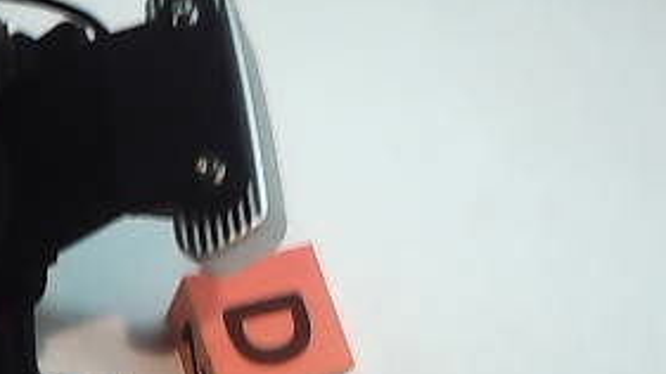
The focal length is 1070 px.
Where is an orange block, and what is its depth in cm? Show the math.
Location: (257, 330)
Opposite edges: (180, 355), (335, 310)
Size in pixels = √((335 − 180)² + (355 − 310)²) = 161 px
Real size ≈ 6.2 cm
Distance from the camera = focal length × real size / size in pixels = 1070 × 6.2 / 161 = 41.2 cm
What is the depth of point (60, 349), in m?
0.425
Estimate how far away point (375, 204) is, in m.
0.470
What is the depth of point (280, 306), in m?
0.392
